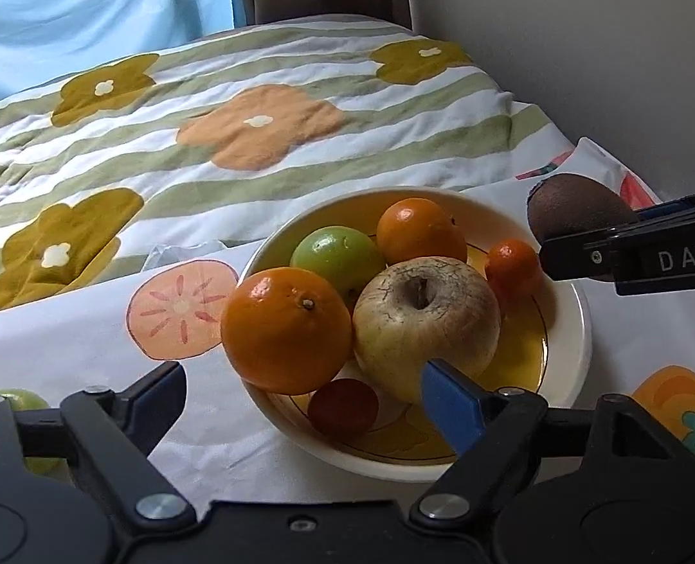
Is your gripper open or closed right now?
It is open.
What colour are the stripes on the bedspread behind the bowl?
Green and white.
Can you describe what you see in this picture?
A bowl of assorted fruit sits on a printed white cloth in front of your gripper, with a bed covered in a striped floral bedspread behind it and another gripper holding a brown, round item at the right.
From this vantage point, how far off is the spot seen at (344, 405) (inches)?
8.8 inches
